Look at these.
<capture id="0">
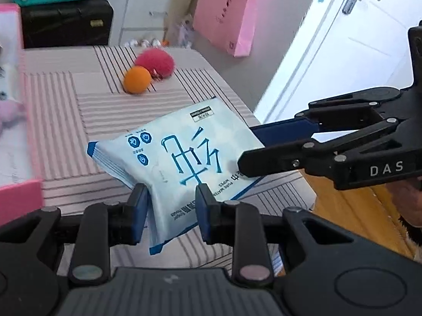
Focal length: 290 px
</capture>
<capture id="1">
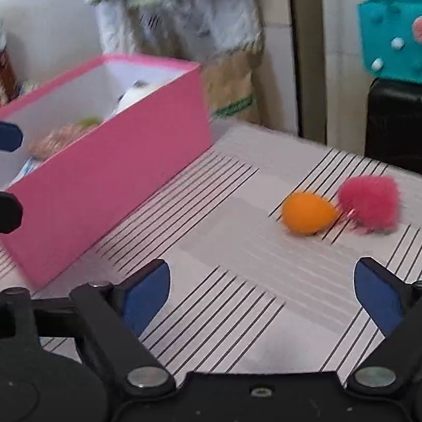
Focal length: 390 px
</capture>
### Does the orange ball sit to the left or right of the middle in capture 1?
Right.

